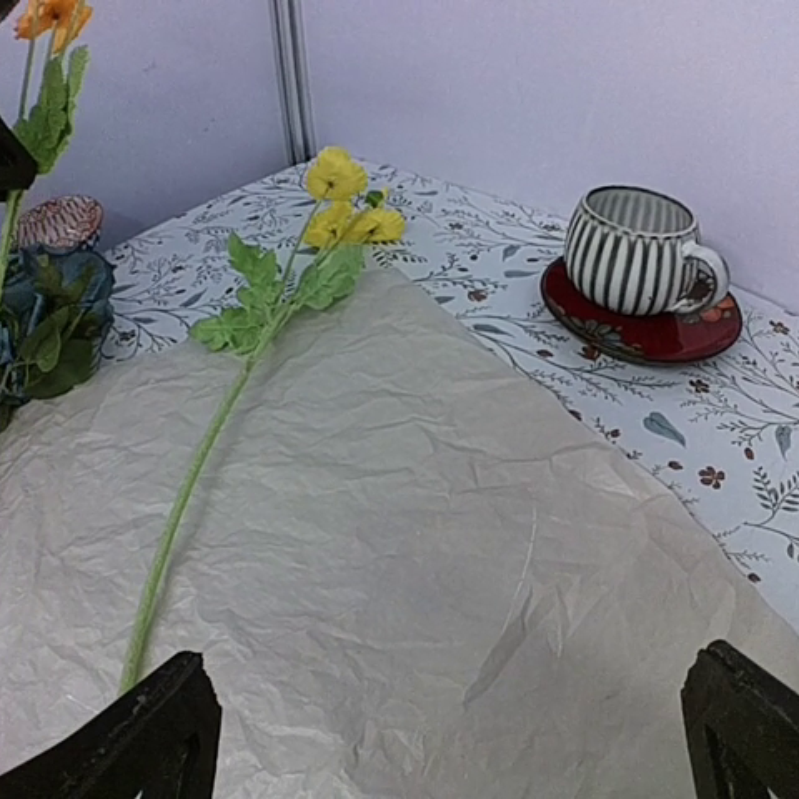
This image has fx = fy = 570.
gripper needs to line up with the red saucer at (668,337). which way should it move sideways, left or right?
right
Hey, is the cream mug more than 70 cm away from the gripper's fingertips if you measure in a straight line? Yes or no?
No.
